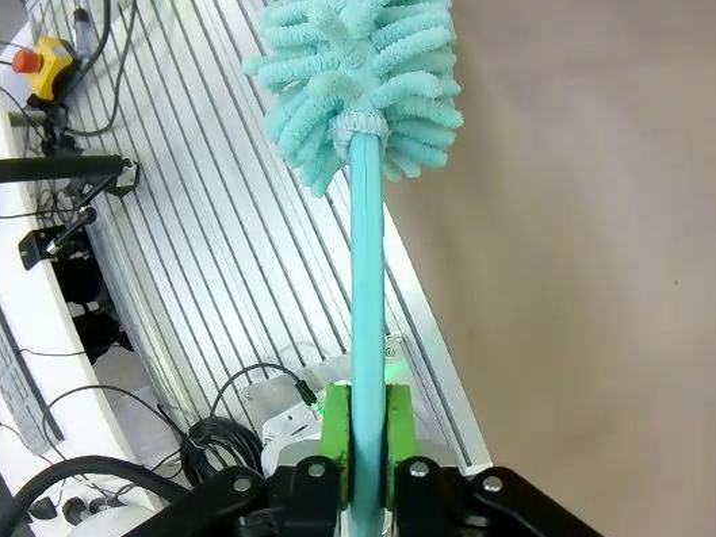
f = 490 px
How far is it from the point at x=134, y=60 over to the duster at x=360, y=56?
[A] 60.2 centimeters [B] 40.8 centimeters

[A]

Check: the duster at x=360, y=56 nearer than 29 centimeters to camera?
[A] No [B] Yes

[B]

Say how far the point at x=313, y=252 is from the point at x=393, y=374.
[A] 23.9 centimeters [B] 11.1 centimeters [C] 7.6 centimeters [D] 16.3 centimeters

[D]

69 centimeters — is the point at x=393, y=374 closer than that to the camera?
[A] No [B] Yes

[B]

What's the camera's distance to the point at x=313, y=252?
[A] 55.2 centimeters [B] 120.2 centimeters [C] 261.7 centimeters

[A]

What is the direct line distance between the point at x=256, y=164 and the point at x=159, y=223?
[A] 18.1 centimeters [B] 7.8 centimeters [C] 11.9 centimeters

[A]

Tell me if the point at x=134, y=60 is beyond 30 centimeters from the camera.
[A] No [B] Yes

[B]

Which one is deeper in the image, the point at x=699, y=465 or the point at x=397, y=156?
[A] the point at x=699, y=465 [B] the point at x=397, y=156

[A]

